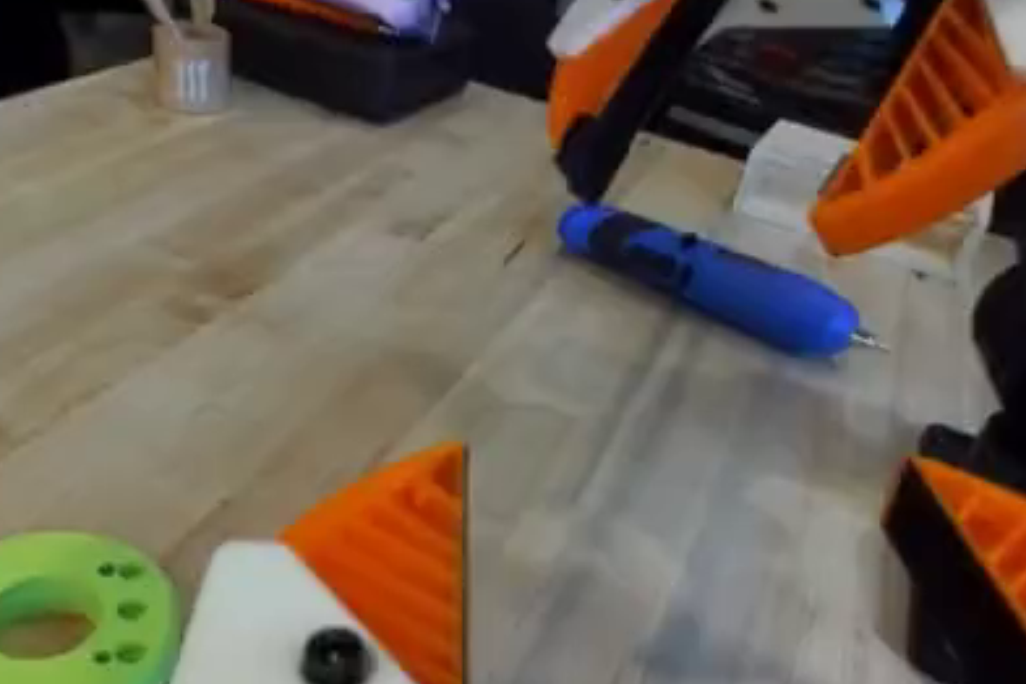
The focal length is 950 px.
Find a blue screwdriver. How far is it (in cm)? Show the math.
Location: (779, 304)
Edge pixels: (560, 220), (882, 349)
Size in pixels = sqrt((882 - 560)**2 + (349 - 220)**2) = 347 px
True size ~ 22.8 cm
Distance from the camera = focal length * true size / size in pixels = 950 * 22.8 / 347 = 62.4 cm
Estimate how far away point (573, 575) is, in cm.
40.4
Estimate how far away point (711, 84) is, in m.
1.732
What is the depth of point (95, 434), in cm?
42.6
